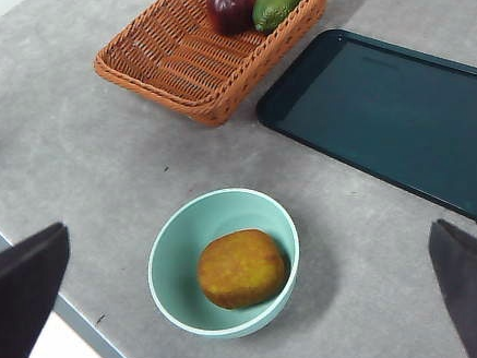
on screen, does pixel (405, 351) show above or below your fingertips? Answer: below
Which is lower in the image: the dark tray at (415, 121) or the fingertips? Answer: the fingertips
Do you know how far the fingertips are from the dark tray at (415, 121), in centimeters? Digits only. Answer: 39.7
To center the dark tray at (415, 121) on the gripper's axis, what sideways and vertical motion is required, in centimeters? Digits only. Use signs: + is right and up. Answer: [16.3, -10.6]
